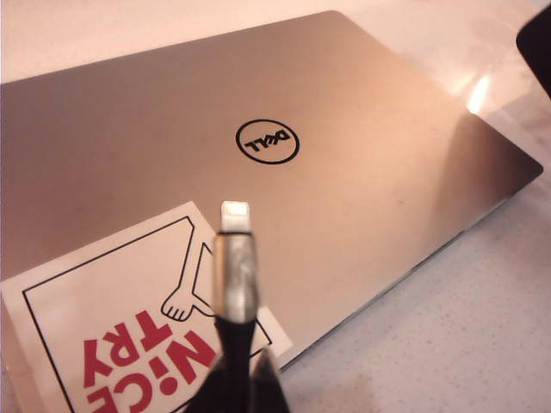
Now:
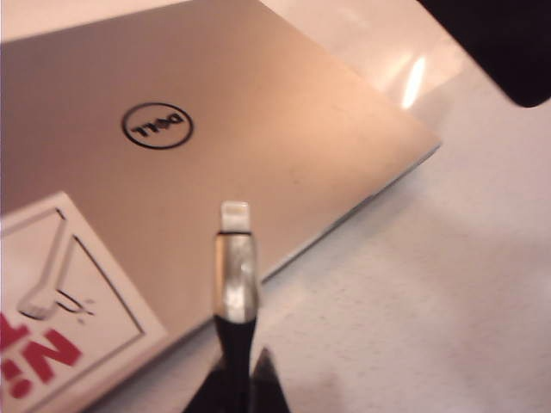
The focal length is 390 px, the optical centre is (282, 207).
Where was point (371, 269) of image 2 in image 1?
[474, 296]
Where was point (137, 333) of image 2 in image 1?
[267, 342]
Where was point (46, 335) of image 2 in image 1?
[186, 336]
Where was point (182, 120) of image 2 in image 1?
[288, 137]
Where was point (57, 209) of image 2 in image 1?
[187, 217]
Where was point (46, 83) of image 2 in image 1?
[168, 97]
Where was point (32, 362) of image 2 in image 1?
[176, 361]
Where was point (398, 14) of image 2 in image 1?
[482, 34]
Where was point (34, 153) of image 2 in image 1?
[163, 163]
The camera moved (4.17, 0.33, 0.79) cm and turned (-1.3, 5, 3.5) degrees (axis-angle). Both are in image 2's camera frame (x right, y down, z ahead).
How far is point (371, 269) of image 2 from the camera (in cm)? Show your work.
In image 1: (474, 296)
Lens distortion: small
Corrected for the turn = (474, 296) rotated by (1.3, -5, -3.5) degrees = (437, 273)
Shift in x = 437 - 371 = 66 px
Pixels from centre = 437 - 282 = 155 px
Depth = (focal length × move right - pixels from centre × move ahead) / shift = (390 × 4.17 - 155 × 0.79) / 66 = (1626.3 - 122.45) / 66 = 1503.85 / 66 = 22.8 cm
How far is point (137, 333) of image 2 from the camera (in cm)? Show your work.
In image 1: (267, 342)
Lens distortion: small
Corrected for the turn = (267, 342) rotated by (1.3, -5, -3.5) degrees = (241, 335)
Shift in x = 241 - 137 = 104 px
Pixels from centre = 241 - 282 = -41 px
Depth = (focal length × move right - pixels from centre × move ahead) / shift = (390 × 4.17 - (-41) × 0.79) / 104 = (1626.3 - (-32.39)) / 104 = 1658.69 / 104 = 15.9 cm
